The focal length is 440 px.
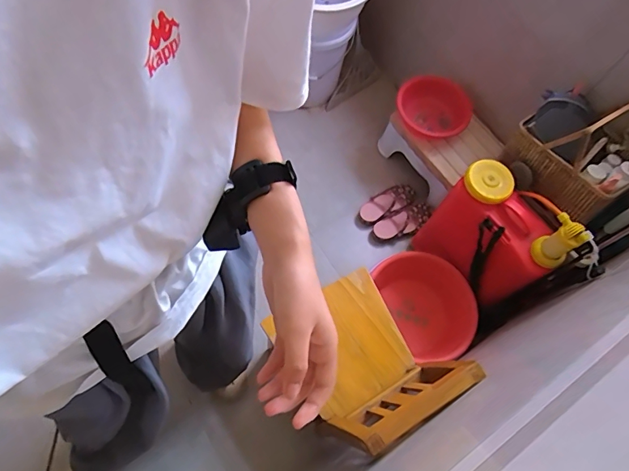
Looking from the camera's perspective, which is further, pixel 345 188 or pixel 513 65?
pixel 345 188

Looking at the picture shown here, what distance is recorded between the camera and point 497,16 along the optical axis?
133.5cm

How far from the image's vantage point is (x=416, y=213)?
1.594 metres

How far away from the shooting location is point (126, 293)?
373mm

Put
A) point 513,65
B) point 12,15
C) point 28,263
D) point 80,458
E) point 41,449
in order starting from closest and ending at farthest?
point 12,15 → point 28,263 → point 80,458 → point 41,449 → point 513,65

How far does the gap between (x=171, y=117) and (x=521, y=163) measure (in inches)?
43.89

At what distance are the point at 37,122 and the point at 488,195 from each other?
3.669 ft

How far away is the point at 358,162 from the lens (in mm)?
1717

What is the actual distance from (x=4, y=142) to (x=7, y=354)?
0.605ft

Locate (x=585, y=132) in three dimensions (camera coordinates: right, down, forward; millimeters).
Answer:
(638, -242, 1038)

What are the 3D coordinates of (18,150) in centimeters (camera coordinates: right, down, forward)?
(-16.0, -4.6, 23.9)

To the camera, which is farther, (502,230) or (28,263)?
(502,230)

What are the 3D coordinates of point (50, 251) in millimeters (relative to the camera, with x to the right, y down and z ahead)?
(-171, 10, 285)

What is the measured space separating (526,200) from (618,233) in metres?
0.236

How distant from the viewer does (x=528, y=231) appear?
1123 millimetres

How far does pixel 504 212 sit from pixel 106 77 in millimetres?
1119

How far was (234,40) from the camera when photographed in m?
0.299

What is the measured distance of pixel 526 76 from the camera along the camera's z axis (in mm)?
1365

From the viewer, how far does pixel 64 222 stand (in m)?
0.285

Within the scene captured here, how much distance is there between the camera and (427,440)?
0.843 meters

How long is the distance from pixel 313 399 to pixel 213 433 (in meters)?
1.008

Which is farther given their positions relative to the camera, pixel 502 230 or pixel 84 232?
pixel 502 230

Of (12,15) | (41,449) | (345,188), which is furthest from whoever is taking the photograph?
(345,188)
